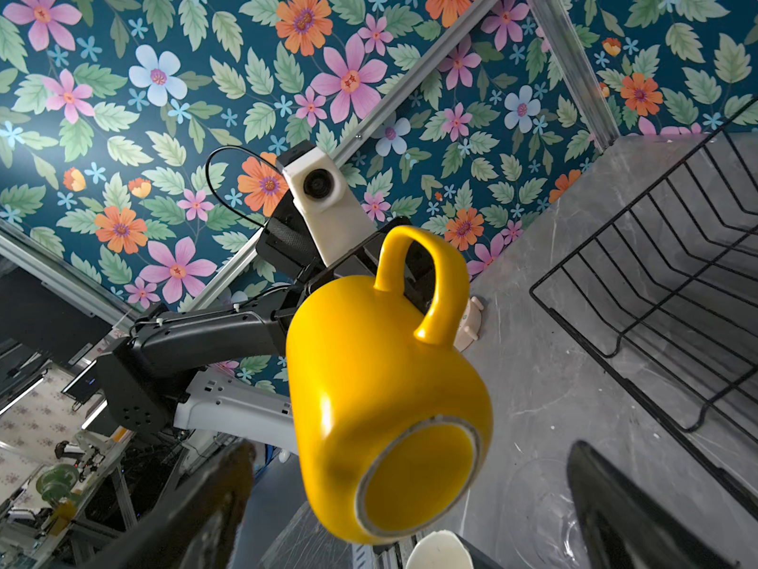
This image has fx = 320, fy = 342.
Please report the up or down distance, in the wrist camera image, between the gripper's pointing line and the yellow mug.
Answer: up 0.005 m
How far forward must the end effector still travel before its fingertips draw even with the yellow mug?
Answer: 0.013 m
how much left or right till im lined up with the yellow mug
Answer: left 0.003 m
